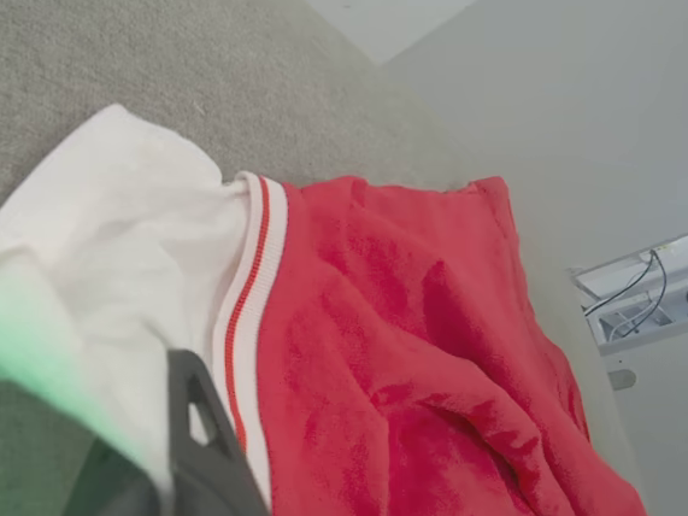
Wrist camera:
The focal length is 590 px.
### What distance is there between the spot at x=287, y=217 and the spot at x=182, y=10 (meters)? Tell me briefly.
Somewhere around 0.099 metres.

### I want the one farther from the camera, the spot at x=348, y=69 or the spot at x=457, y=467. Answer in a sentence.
The spot at x=348, y=69 is the farther one.

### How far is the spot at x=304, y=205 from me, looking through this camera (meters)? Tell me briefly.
Roughly 0.210 metres from the viewpoint.

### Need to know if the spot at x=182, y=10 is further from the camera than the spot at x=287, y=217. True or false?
True.

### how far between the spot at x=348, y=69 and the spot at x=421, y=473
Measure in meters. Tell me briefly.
Estimated: 0.215 metres.

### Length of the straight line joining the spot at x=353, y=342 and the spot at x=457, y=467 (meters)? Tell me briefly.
0.066 metres

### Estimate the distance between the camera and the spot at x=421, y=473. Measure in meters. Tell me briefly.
0.214 metres.

